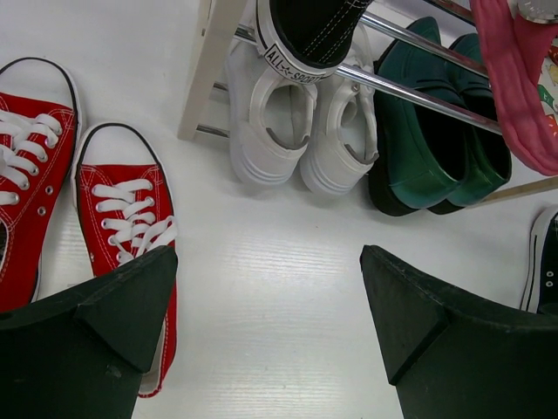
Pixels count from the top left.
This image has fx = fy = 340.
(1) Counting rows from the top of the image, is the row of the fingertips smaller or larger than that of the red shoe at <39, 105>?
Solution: larger
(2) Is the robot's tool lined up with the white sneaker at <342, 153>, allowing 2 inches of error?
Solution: nope
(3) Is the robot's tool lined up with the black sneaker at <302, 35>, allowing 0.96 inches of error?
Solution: nope
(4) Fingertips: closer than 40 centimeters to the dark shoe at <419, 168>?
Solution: yep
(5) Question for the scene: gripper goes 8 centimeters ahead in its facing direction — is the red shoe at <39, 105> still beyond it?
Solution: yep
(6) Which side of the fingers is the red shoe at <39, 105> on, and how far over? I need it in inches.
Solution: left by 8.3 inches
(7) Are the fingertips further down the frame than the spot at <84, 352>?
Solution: nope
